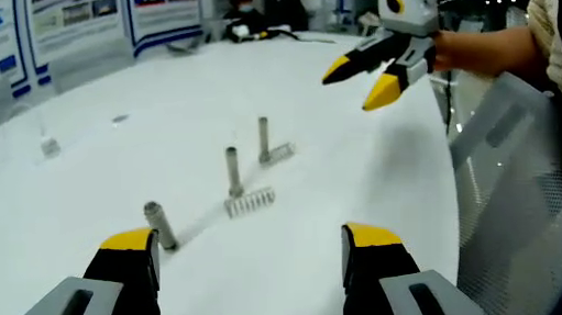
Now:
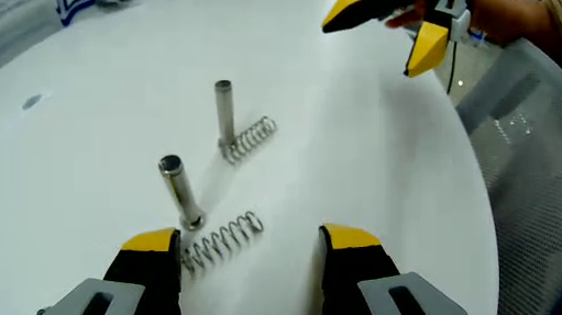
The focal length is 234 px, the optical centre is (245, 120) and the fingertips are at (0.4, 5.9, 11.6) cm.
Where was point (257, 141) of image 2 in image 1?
[282, 155]
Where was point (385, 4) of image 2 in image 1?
[371, 61]
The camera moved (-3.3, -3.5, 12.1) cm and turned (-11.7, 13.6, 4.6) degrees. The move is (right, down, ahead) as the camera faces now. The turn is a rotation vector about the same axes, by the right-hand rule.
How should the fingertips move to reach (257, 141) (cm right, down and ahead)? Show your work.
Same point in image 1: (282, 155)
Lens distortion: small
Without the rotation = (282, 155) rotated by (11.7, -13.6, -4.6) degrees = (227, 106)
Disparity in y = 106 - 141 = -35 px
Pixels from centre = 106 - 120 = -14 px
Depth = (focal length · move down - pixels from centre · move ahead) / disparity = (234 · (-3.5) - (-14) · 12.1) / (-35) = (-819 - (-169.4)) / (-35) = -649.6 / (-35) = 18.6 cm
Right of the camera = (x - centre x) · depth / focal length = (257 - 245) · 18.6 / 234 = 1.0 cm
Down from the camera = (y - centre y) · depth / focal length = (141 - 120) · 18.6 / 234 = 1.7 cm
Offset = (right, down, depth) - fingertips = (1.0, 1.7, 18.6) - (0.4, 5.9, 11.6) = (0.6, -4.2, 7.0) cm
Between the fingers? no
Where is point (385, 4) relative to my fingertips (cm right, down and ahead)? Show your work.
Same point in image 1: (371, 61)
Lens distortion: too large to triangulate
Estimated depth ≈ 16.6 cm
Right of the camera ≈ 12.8 cm
Down from the camera ≈ -10.6 cm
Offset = (right, down, depth) - fingertips = (12.8, -10.6, 16.6) - (0.4, 5.9, 11.6) = (12.4, -16.5, 5.0) cm
Between the fingers? no
